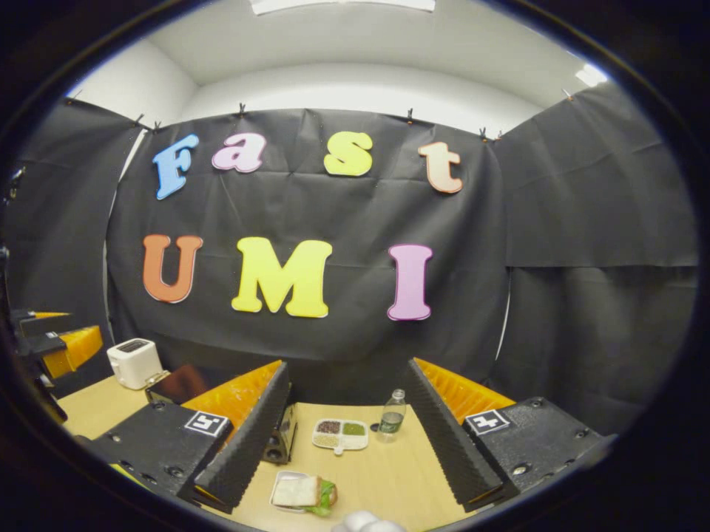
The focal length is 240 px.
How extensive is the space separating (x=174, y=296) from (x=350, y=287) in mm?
661

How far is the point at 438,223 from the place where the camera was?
0.792 metres

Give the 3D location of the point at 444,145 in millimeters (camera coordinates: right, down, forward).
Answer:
(379, -569, 824)

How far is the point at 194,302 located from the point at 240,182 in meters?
0.538

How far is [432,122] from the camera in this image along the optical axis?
859mm

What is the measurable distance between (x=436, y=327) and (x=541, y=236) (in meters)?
0.516

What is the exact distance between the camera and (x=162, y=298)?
2.240ft

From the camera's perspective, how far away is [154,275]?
68.3 centimetres

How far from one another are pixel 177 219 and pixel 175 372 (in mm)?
648

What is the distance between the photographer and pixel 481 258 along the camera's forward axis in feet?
2.604

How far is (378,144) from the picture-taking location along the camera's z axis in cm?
82.8

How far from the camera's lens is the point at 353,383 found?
29.60 inches

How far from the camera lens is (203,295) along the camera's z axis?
718mm

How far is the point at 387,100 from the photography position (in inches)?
34.11

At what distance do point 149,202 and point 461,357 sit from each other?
4.697ft

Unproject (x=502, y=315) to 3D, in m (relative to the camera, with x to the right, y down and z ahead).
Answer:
(0.576, 0.213, 0.778)

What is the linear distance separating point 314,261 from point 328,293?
0.426 feet

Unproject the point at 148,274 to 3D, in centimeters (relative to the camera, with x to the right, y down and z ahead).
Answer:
(-81.2, 3.2, 67.6)

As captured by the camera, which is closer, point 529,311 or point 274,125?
point 529,311

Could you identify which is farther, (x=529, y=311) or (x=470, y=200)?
(x=470, y=200)
